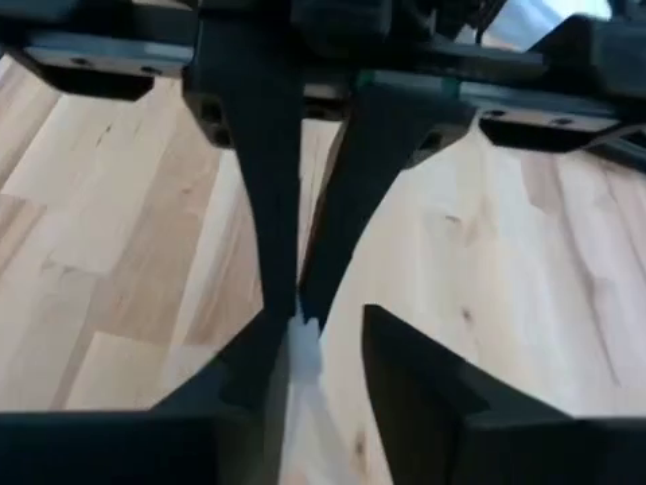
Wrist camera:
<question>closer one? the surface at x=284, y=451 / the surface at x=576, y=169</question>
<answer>surface at x=284, y=451</answer>
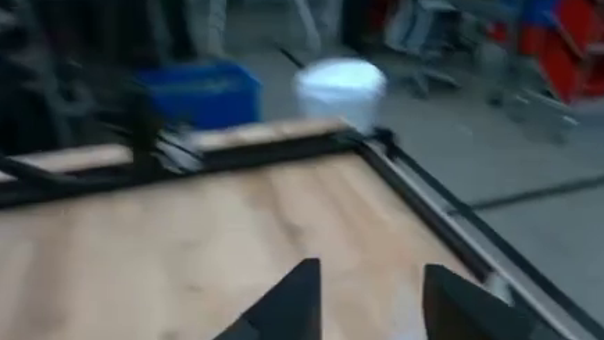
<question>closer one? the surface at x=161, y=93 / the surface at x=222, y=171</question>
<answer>surface at x=222, y=171</answer>
